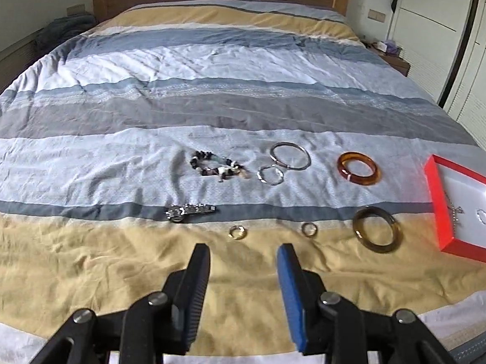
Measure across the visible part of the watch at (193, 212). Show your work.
Physical span: about 6.6 cm
Edge pixels: (166, 215), (216, 210)
Span in the image = sqrt((216 - 166)^2 + (215 - 210)^2) = 50 px
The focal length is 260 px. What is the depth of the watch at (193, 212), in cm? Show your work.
Depth = focal length * physical span / span in the image = 260 * 6.6 / 50 = 34.3 cm
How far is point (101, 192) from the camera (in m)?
0.332
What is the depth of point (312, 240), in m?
0.315
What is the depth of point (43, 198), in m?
0.310
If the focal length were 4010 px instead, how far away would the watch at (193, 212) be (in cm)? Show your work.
Depth = focal length * physical span / span in the image = 4010 * 6.6 / 50 = 529.3 cm
